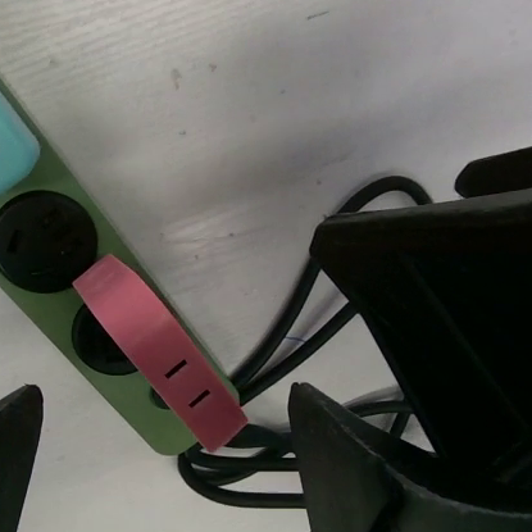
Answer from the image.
Query: Tool tip moves 60 mm along its heading. Still short of the green power strip at pixel [53, 310] afterwards? (Y/N)
Result: N.
Query: Forward gap along the tool axis between gripper tips and the pink USB plug at pixel [139, 322]? In mm, please. Leave out the unit.
Result: 5
Query: can u tell if the green power strip at pixel [53, 310] is left or right of gripper
Result: left
Query: lateral offset of the pink USB plug at pixel [139, 322] from the end effector's fingertips. In mm, please. Leave out the unit. Count right as positive.
Result: -6
